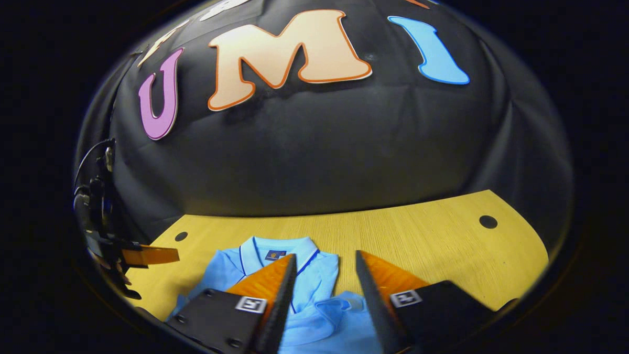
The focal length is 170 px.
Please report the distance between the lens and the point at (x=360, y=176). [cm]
Around 35.3 cm.
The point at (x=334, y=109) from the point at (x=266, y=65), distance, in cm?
approx 18.6 cm
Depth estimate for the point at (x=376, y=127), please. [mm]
308 mm from the camera.
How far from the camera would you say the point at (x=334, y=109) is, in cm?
Roughly 30.2 cm.
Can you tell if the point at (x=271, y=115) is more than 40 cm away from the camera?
no
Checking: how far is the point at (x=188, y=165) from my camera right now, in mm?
Maybe 370 mm.
